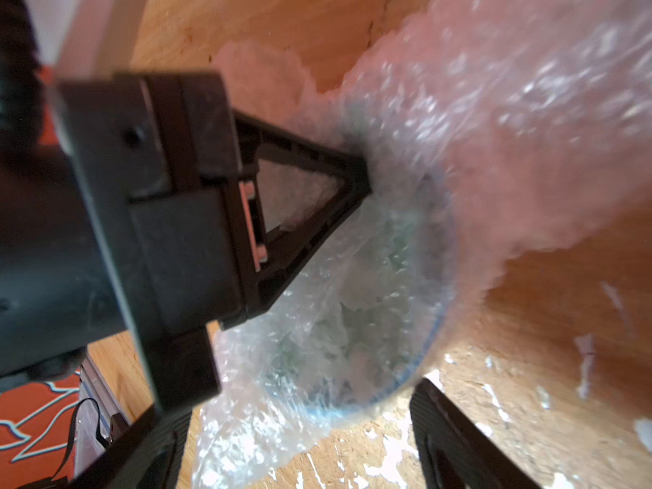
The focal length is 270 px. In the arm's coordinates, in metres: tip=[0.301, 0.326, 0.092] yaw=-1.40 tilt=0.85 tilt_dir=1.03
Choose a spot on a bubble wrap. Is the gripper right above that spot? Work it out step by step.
Bubble wrap: pixel (559, 100)
Spot straight below the gripper: (391, 344)
Offset right in the image ~ 0.070 m
Offset up in the image ~ 0.103 m
Image right, in the arm's axes = (cos(yaw), sin(yaw)) = (cos(-1.40), sin(-1.40)) = (0.170, -0.985)
Image up, in the arm's axes = (-sin(yaw), cos(yaw)) = (0.985, 0.170)
Move = offset right * image right + offset up * image up = 0.070 * (0.170, -0.985) + 0.103 * (0.985, 0.170) = (0.113, -0.051) m
Goal = tip + move = (0.301, 0.326) + (0.113, -0.051) = (0.414, 0.275) m
Length of the move = sqrt(0.113**2 + (-0.051)**2) = 0.124 m
Lined up (within 0.02 m)? 0.124 >= 0.02, so no
